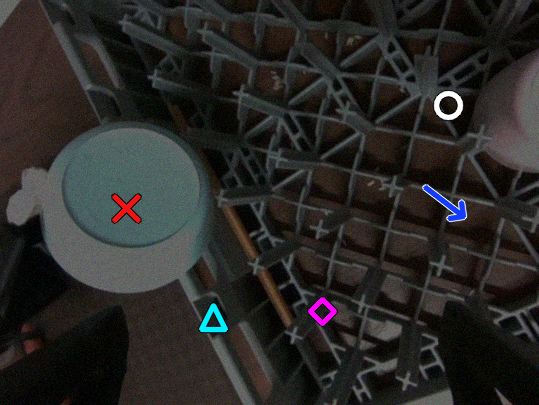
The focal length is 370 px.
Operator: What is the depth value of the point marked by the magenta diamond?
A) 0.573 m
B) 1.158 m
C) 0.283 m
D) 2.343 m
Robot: C
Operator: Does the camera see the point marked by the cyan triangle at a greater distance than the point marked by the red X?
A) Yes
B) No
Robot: A
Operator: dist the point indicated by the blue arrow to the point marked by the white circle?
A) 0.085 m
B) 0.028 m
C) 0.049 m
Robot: A
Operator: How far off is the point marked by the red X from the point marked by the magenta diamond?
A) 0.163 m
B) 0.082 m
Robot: A
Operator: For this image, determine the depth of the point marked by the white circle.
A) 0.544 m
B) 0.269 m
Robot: B
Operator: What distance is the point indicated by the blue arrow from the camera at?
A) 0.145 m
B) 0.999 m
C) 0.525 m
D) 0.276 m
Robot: D
